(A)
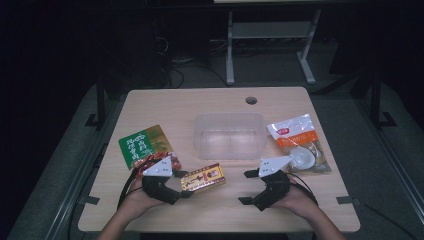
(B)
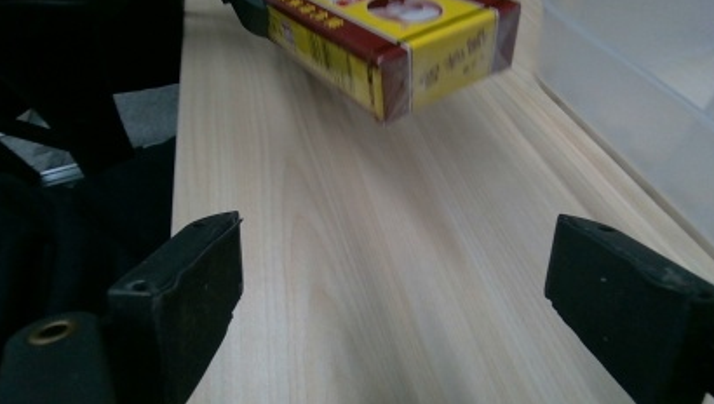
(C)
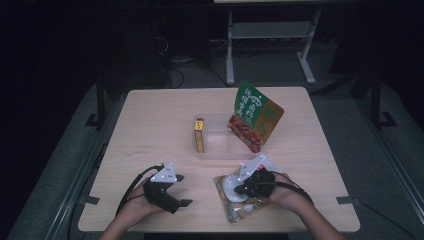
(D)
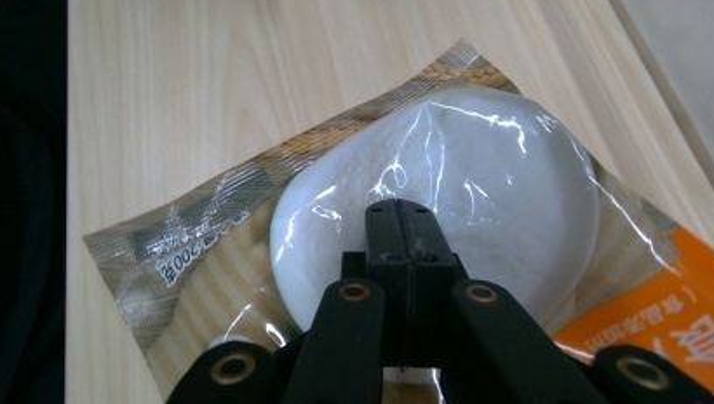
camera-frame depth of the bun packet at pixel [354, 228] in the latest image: 10.5 cm
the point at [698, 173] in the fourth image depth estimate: 14.1 cm
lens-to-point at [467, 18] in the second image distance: 13.6 cm
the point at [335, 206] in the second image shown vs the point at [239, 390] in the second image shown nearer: the point at [239, 390] in the second image shown
